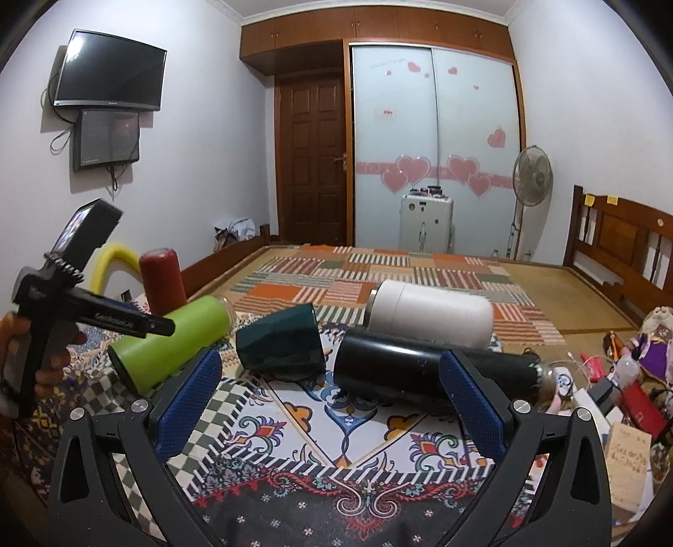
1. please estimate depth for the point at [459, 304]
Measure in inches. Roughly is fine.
9
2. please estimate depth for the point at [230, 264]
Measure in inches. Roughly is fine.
44
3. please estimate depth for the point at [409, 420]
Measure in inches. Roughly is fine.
8
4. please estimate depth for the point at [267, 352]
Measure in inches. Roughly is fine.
10
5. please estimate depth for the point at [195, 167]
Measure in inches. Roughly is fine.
62
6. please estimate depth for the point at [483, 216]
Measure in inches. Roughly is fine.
74
